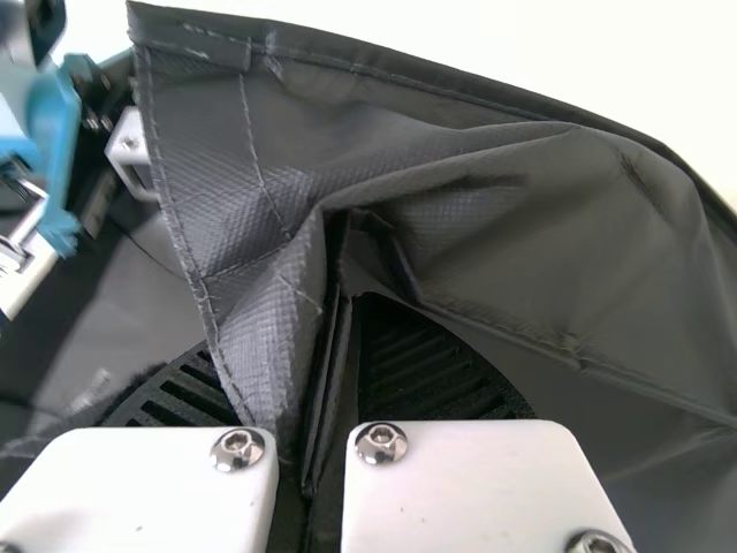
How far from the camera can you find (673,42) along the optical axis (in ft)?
1.234

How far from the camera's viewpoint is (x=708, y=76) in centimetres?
38.7

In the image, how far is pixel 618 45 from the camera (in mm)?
402

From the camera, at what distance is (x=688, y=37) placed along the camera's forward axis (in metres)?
0.368

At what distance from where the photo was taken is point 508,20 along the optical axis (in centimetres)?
43.9

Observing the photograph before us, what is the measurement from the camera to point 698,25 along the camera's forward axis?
357mm

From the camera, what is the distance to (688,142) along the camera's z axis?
44.9 cm
